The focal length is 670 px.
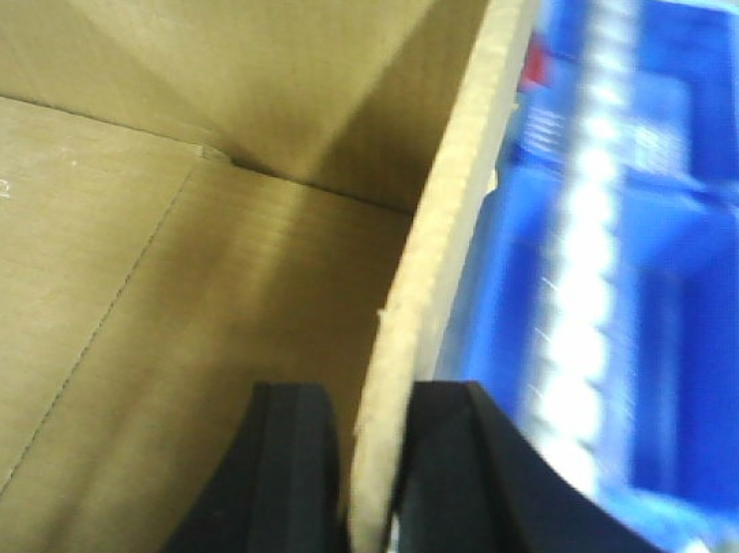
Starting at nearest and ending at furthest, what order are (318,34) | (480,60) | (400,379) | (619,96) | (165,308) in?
(400,379) < (480,60) < (318,34) < (165,308) < (619,96)

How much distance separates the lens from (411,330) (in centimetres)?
10.9

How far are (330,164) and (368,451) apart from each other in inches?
9.34

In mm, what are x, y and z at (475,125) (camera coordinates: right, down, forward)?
(20, -28, 127)

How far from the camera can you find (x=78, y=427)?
293mm

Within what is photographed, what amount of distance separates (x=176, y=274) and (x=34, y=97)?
0.141m

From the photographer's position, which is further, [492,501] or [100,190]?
[100,190]

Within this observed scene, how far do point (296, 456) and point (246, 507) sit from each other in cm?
1.1

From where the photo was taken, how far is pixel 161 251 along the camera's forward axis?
33.7cm

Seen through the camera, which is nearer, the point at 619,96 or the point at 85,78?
the point at 85,78

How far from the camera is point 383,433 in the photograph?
0.102 m

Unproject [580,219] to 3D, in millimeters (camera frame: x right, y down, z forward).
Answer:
(143, -39, 462)

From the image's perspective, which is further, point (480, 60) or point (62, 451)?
point (62, 451)

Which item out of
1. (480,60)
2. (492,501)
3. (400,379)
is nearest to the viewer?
(492,501)

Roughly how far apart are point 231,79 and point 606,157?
304 millimetres

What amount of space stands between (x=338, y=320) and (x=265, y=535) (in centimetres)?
24.0

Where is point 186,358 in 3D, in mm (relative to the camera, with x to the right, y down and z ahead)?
(-83, 37, 307)

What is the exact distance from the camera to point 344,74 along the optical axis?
27.0cm

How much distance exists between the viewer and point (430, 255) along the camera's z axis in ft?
0.378

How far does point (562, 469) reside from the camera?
370 mm

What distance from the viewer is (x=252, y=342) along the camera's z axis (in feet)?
1.015

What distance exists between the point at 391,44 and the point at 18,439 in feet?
0.738

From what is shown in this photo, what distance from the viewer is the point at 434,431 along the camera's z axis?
101 millimetres
